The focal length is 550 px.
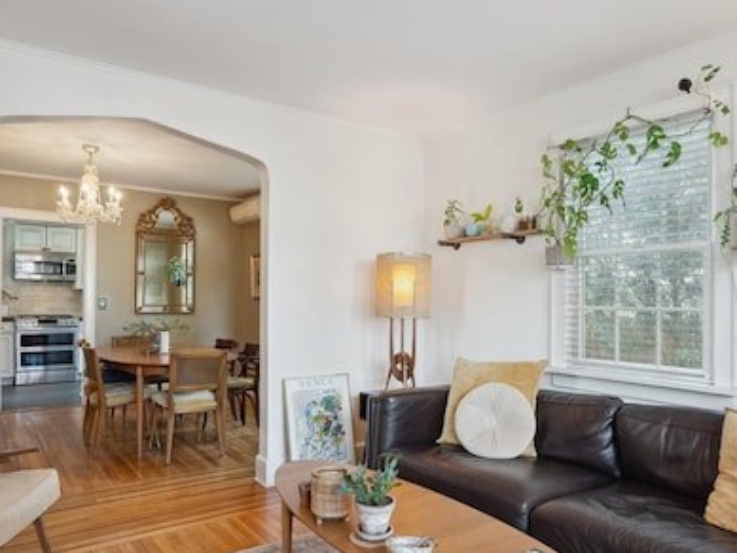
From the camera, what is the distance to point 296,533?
2.93 metres

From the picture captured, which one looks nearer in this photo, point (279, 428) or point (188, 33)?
point (188, 33)

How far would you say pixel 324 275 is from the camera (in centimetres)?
407

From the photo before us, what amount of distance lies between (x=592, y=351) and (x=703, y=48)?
5.79 ft

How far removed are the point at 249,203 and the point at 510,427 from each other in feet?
16.2

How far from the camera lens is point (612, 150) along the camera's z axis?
3.24 meters

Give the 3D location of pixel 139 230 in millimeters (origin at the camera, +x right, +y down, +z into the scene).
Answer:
(-2823, -560, 6790)

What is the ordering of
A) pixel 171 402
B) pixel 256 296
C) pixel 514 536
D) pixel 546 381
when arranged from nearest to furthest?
pixel 514 536 → pixel 546 381 → pixel 171 402 → pixel 256 296

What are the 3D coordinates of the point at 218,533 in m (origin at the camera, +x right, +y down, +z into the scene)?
(-0.81, 1.39, 2.92)

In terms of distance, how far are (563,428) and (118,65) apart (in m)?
3.25

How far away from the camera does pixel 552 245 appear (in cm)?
349

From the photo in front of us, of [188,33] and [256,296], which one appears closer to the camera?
[188,33]

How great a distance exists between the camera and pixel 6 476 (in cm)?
245

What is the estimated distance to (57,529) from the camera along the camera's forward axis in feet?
9.66

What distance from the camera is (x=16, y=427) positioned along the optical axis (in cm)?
521

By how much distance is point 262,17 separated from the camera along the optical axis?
2689mm

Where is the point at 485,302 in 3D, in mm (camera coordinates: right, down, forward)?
(866, 195, 4029)

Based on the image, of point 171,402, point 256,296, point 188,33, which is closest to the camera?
point 188,33

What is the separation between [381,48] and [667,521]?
259cm

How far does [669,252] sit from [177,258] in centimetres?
580

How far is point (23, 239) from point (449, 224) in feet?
19.0

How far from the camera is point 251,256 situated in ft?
24.9

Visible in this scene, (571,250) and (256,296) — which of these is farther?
(256,296)
